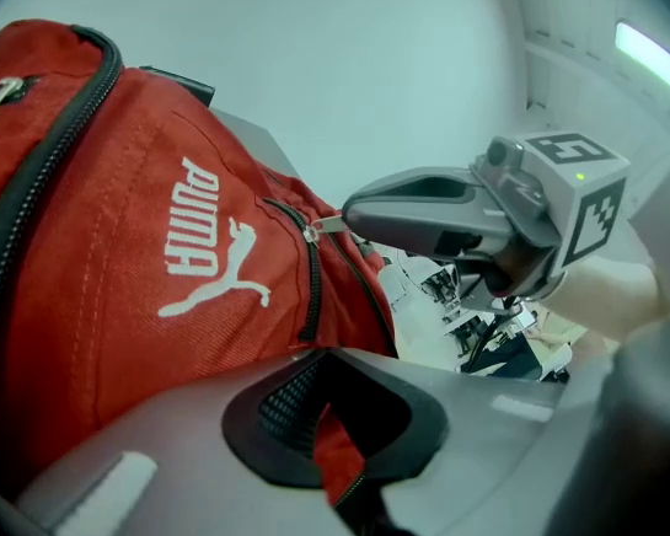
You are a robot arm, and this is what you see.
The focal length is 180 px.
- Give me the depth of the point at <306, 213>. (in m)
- The range from the camera to the point at <306, 213> is 0.25 m.
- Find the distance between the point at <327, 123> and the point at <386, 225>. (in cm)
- The direct distance between the point at <327, 123> and the point at <386, 225> works out to 93 cm.
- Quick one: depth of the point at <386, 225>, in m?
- Relative to the camera, the point at <386, 225> sits at a depth of 0.11 m.
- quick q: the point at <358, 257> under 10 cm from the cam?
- No.
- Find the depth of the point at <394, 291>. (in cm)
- From the viewpoint of this photo, the point at <394, 291> is 183 cm away.
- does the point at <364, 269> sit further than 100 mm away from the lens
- Yes.
